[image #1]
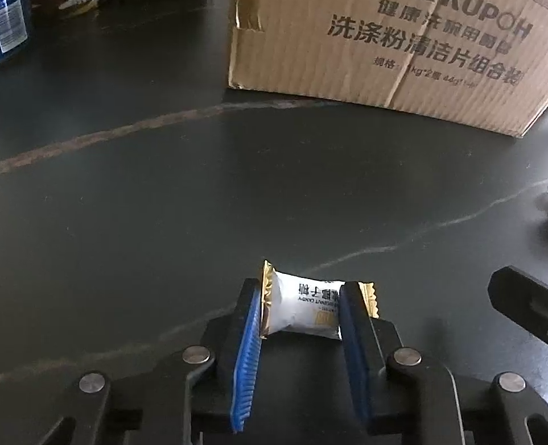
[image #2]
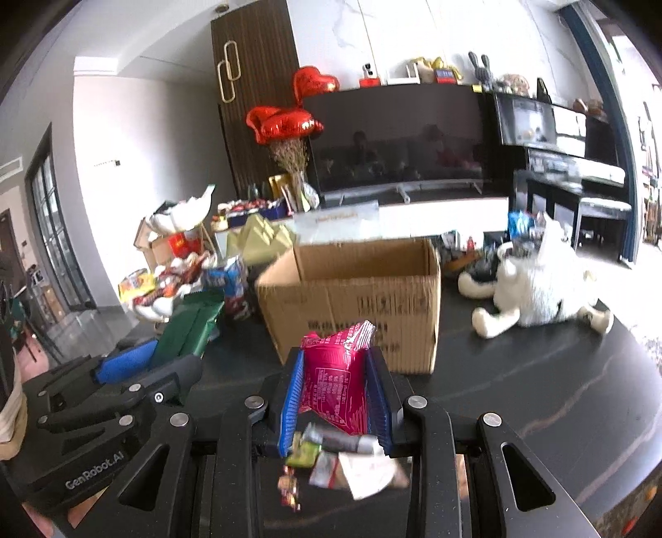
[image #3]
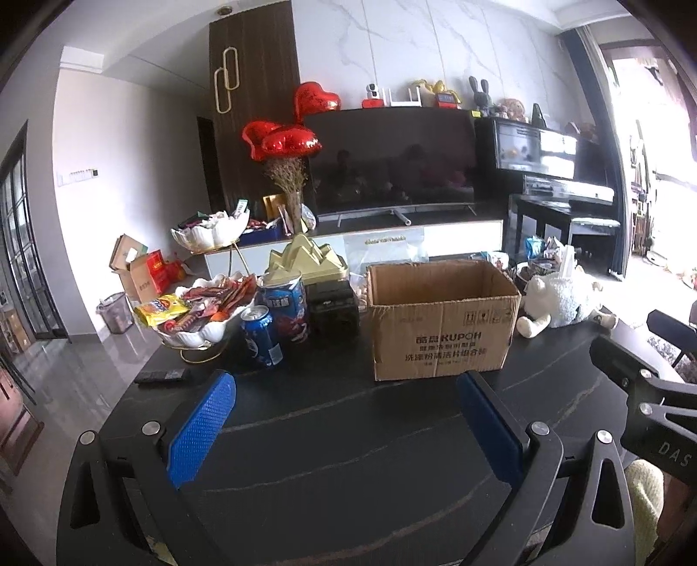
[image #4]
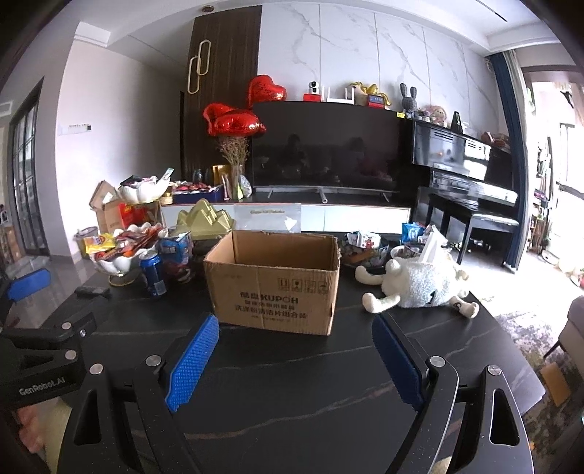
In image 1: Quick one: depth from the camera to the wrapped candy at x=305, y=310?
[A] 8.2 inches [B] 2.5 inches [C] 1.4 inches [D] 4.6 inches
[D] 4.6 inches
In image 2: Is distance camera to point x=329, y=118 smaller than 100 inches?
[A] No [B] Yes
[B] Yes
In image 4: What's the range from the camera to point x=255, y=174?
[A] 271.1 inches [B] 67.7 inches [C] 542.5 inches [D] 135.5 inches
[B] 67.7 inches
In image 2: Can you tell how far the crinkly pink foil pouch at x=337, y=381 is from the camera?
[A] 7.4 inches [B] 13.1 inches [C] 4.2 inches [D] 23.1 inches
[C] 4.2 inches
